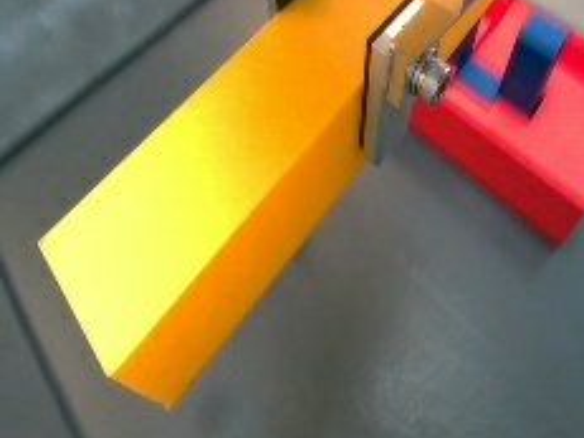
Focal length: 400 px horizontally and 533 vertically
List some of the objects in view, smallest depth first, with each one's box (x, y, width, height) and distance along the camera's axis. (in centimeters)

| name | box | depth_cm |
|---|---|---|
| blue block | [498, 13, 71, 103] | 30.2 |
| blue block | [458, 58, 43, 46] | 37.9 |

